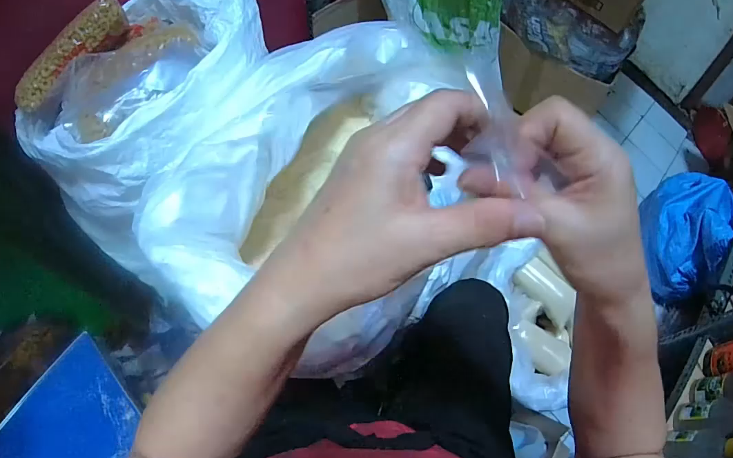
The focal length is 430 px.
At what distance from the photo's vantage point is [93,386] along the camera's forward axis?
50.9 cm

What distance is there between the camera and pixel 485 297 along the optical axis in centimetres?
63.0

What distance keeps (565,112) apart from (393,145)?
81 mm

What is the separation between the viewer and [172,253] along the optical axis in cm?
35.0

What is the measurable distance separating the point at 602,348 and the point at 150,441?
0.306 metres

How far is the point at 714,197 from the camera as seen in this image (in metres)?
0.840

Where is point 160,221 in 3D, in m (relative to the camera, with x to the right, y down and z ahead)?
(-0.182, -0.012, 0.346)

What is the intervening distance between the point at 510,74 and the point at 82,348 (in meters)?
1.281

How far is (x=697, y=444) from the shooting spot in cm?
43.8

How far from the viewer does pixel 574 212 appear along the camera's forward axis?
0.603 feet

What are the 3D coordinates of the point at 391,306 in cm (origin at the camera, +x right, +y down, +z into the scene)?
(2.4, 7.4, 40.8)

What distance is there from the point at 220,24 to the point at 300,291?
51.2 cm

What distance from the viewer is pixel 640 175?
1.262 metres

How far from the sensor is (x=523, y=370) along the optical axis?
62.7 cm

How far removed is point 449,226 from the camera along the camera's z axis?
180 mm

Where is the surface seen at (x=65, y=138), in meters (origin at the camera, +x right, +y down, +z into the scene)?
(-0.333, -0.117, 0.384)
